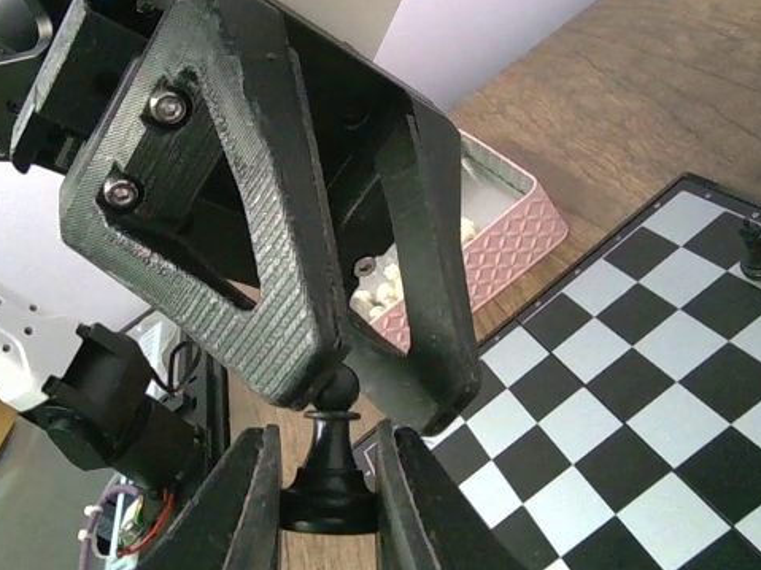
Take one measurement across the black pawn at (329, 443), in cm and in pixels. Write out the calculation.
Physical size ~ 2.2 cm
Edges: (329, 378), (329, 534)
Size in the image = 534 - 378 = 156 px
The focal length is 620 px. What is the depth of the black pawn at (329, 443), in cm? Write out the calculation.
Depth = focal length * physical size / size in the image = 620 * 2.2 / 156 = 8.7 cm
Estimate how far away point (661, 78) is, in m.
0.488
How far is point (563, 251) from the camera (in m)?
0.428
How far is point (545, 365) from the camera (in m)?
0.356
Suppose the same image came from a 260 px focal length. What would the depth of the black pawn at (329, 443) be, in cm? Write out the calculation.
Depth = focal length * physical size / size in the image = 260 * 2.2 / 156 = 3.7 cm
